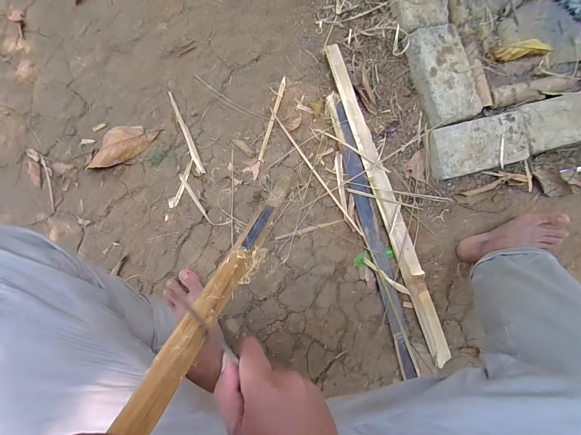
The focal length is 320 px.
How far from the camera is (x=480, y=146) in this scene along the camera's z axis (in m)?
0.68

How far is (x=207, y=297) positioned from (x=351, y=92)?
58.5 centimetres

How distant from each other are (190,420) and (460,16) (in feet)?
3.04

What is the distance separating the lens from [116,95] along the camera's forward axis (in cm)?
71.0

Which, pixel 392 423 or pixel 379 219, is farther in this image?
pixel 379 219

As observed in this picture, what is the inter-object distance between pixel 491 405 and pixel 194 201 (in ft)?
1.96

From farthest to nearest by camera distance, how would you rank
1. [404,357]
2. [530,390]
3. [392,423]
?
[404,357] → [392,423] → [530,390]

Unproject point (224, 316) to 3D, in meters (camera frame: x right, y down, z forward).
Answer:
(-0.139, 0.209, 0.665)

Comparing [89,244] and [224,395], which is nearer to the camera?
[224,395]

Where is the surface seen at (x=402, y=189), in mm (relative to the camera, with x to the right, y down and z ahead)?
(249, -62, 703)

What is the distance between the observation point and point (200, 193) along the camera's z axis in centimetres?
69.1

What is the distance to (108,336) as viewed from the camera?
1.225ft

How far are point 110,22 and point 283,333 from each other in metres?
0.80

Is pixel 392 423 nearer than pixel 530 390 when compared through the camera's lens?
No

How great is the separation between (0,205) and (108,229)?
238 millimetres

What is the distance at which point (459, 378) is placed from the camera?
1.172ft

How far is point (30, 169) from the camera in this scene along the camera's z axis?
2.253 feet

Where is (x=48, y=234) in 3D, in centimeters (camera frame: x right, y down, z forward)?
(-51.8, 3.6, 67.8)

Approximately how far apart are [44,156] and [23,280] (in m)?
0.49

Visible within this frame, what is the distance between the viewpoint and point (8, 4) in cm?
71.9

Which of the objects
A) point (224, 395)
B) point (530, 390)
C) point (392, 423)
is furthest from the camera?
point (392, 423)

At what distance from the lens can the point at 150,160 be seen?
2.293 feet

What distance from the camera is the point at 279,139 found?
2.326 ft
